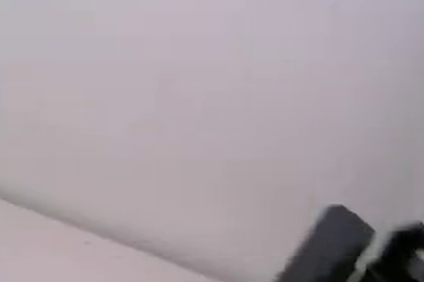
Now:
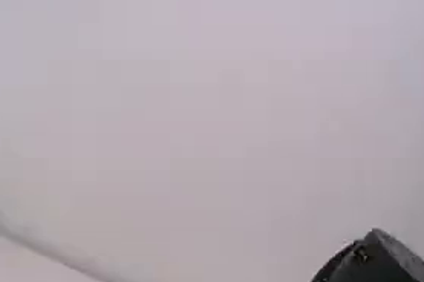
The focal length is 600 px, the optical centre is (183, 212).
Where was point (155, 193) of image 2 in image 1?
[116, 127]
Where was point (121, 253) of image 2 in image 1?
[86, 192]
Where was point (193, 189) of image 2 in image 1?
[155, 120]
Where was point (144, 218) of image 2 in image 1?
[107, 154]
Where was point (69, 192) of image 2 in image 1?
[27, 132]
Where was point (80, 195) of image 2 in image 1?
[38, 134]
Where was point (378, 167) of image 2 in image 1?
[342, 85]
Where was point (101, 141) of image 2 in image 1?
[57, 75]
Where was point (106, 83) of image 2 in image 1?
[57, 12]
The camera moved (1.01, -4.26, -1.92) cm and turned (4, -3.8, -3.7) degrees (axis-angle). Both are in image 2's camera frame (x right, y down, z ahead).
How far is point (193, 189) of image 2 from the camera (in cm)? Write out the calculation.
Match in image 1: (155, 120)
Lens distortion: small
With the camera's turn undone = (155, 120) rotated by (-4, 3.8, 3.7) degrees = (199, 162)
Shift in y = 162 - 189 = -27 px
Pixels from centre = 162 - 212 = -50 px
Depth = (focal length * move down - pixels from centre * move ahead) / shift = (600 * (-4.26) - (-50) * (-1.92)) / (-27) = (-2556 - 96) / (-27) = -2652 / (-27) = 98.2 cm
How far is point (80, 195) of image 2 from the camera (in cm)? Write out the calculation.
Match in image 1: (38, 134)
Lens distortion: small
With the camera's turn undone = (38, 134) rotated by (-4, 3.8, 3.7) degrees = (84, 169)
Shift in y = 169 - 195 = -26 px
Pixels from centre = 169 - 212 = -43 px
Depth = (focal length * move down - pixels from centre * move ahead) / shift = (600 * (-4.26) - (-43) * (-1.92)) / (-26) = (-2556 - 82.56) / (-26) = -2638.56 / (-26) = 101.5 cm
